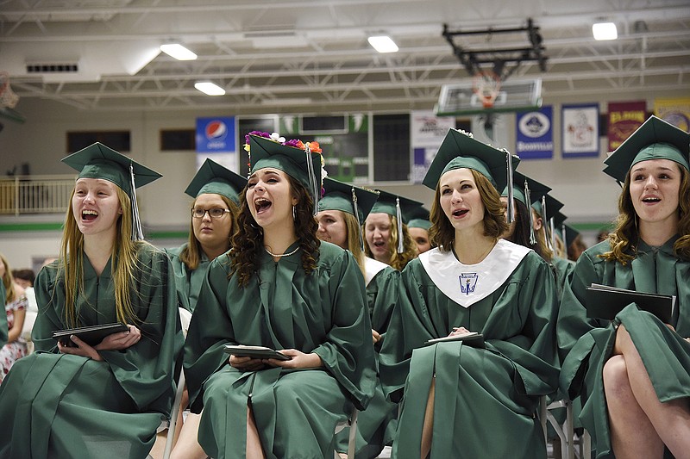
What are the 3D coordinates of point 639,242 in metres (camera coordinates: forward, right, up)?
(3.90, 1.40, -0.06)

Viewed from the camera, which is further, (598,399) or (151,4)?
(151,4)

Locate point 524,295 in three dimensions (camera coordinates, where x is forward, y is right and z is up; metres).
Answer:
(3.78, 0.83, -0.31)

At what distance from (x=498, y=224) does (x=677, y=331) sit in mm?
942

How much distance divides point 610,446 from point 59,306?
2.53 meters

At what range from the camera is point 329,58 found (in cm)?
1827

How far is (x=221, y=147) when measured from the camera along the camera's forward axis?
707 inches

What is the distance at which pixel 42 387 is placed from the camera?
11.4ft

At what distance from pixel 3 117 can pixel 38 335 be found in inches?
684

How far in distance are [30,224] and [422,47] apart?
10.4 metres

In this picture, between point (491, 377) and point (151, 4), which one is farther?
point (151, 4)

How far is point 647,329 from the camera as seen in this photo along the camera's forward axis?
3223 mm

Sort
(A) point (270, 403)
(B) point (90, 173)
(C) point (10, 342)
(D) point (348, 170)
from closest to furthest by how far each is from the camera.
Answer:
(A) point (270, 403) → (B) point (90, 173) → (C) point (10, 342) → (D) point (348, 170)

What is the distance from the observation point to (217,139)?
18.0m

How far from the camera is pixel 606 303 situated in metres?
3.42

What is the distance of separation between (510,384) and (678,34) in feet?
43.1

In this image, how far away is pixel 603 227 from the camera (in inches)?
705

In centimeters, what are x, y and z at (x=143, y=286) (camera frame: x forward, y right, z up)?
(388, -95, -27)

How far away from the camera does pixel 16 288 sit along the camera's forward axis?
853 centimetres

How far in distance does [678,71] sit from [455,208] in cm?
1517

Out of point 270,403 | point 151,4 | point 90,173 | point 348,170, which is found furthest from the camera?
point 348,170

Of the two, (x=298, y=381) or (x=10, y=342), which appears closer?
(x=298, y=381)

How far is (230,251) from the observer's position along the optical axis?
398 cm
